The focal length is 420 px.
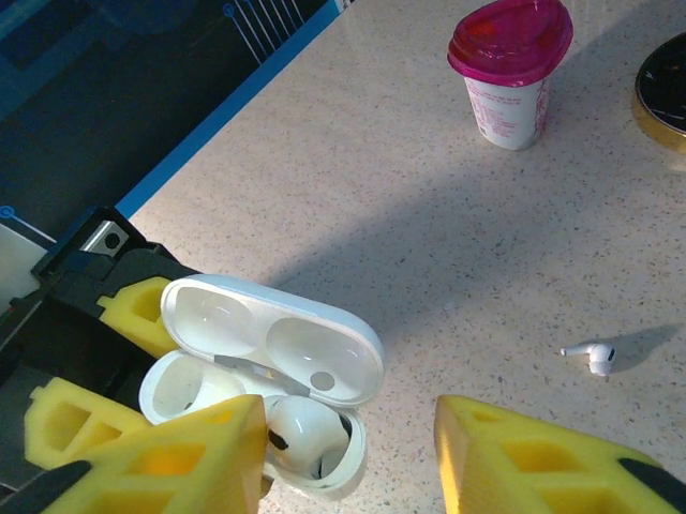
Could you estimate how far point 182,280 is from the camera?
4.10 inches

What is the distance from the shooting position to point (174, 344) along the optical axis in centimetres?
11.9

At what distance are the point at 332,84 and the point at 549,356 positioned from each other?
1.501ft

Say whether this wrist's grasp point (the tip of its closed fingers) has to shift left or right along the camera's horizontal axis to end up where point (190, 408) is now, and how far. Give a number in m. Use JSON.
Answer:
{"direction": "left", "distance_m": 0.040}

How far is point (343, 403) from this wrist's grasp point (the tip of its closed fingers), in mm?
4

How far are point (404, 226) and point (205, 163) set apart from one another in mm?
338

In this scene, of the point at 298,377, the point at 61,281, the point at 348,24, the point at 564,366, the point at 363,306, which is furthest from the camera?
the point at 348,24

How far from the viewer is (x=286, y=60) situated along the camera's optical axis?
69.0cm

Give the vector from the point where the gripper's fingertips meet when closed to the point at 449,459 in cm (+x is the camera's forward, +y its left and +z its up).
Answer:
(-1.1, -1.9, -0.5)

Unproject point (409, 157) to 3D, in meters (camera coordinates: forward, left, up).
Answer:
(0.458, -0.071, 0.113)

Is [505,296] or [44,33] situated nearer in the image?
[505,296]

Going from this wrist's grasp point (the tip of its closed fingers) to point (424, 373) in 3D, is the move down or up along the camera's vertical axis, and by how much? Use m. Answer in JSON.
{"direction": "down", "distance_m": 0.054}

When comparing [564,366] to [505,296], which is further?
[505,296]

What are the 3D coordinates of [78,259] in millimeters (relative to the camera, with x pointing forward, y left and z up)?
(136, 87, 1)

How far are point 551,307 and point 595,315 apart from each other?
0.030 metres

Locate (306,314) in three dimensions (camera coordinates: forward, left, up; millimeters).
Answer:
(93, 9, -12)

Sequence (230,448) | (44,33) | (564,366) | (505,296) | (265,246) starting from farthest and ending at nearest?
(44,33) → (265,246) → (505,296) → (564,366) → (230,448)

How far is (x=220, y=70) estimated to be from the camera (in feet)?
2.198

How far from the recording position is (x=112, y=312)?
0.123 m

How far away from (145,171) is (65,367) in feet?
1.970

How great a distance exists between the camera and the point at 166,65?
24.15 inches

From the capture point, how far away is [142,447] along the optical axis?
0.069 metres

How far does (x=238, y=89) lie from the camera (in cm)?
69.8

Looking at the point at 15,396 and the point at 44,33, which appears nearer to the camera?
the point at 15,396

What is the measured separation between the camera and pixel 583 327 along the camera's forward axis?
0.305 m

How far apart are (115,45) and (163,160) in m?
0.169

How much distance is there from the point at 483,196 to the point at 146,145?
518 mm
